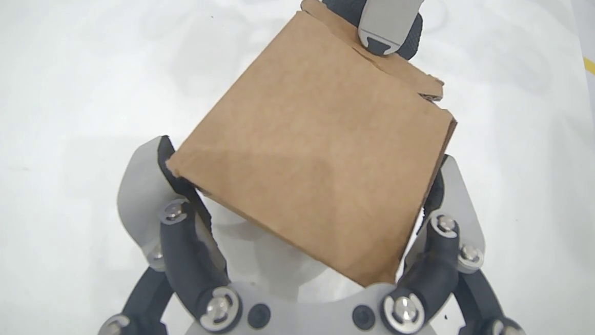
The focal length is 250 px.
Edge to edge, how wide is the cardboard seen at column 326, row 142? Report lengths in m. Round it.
0.09 metres
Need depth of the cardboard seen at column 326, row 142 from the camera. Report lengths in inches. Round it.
4 inches
